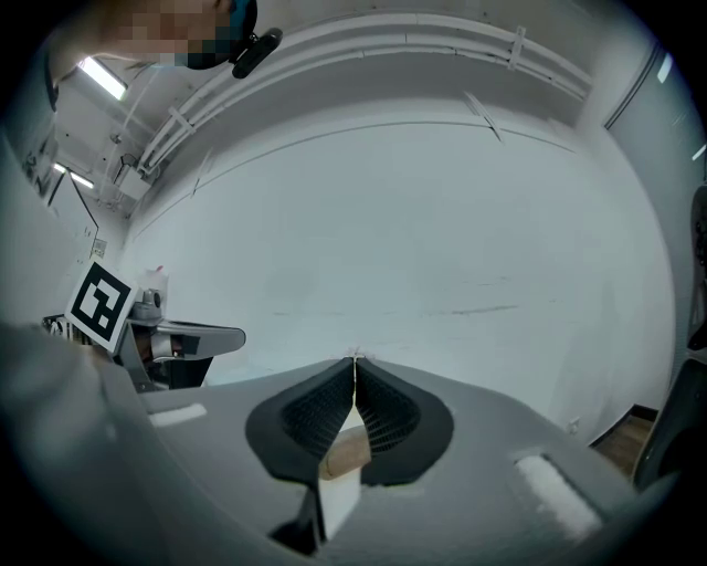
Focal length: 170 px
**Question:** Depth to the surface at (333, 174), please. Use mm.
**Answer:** Depth: 770 mm.

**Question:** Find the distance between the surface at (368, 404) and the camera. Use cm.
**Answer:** Maybe 8.9 cm.

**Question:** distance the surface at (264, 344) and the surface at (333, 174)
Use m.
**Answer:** About 0.887 m, straight-line.

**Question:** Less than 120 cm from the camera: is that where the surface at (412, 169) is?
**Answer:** yep

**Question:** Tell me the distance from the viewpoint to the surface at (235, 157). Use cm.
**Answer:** Maybe 107.1 cm.

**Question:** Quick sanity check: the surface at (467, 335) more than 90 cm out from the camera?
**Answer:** nope

